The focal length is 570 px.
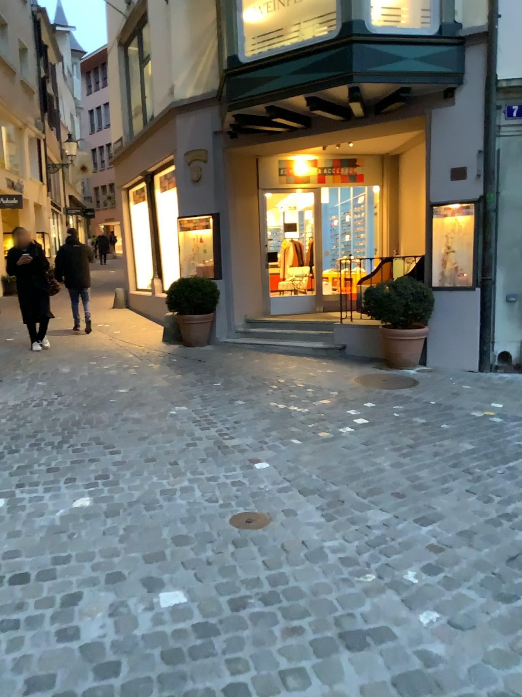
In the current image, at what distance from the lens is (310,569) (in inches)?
95.3

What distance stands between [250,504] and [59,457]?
145 centimetres

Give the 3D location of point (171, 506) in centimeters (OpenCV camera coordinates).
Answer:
(-47, 88, 303)

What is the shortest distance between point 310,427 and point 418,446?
2.79ft

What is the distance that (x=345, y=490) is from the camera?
325 cm

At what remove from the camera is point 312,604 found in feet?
7.11

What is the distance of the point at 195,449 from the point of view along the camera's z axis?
3941mm

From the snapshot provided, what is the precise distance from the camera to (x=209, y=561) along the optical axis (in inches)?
98.0

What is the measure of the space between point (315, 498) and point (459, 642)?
1269 millimetres

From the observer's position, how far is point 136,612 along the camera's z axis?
212cm

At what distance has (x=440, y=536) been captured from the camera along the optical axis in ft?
8.82

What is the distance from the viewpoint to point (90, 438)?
13.6 ft

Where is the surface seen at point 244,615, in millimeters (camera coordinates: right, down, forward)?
(-56, 1011, 2105)

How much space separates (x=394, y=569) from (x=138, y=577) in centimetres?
107

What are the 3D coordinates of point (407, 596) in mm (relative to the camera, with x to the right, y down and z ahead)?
(574, 989, 2213)

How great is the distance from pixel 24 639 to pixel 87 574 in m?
0.42

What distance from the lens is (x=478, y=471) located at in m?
3.50
